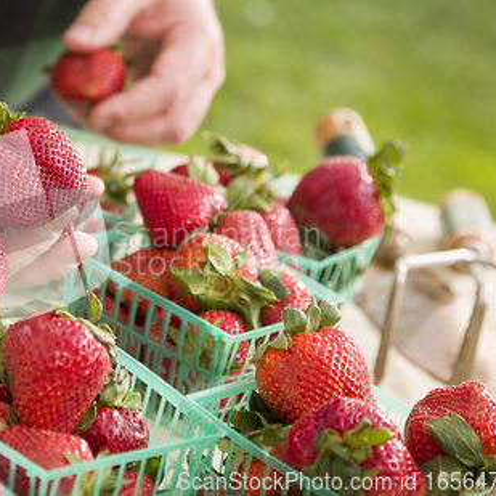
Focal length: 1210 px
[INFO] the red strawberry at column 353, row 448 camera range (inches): 16.5
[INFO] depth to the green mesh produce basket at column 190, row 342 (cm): 51.9
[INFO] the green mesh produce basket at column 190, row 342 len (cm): 11.6
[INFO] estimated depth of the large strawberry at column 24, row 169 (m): 0.462
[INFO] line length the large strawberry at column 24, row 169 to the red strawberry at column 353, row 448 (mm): 159
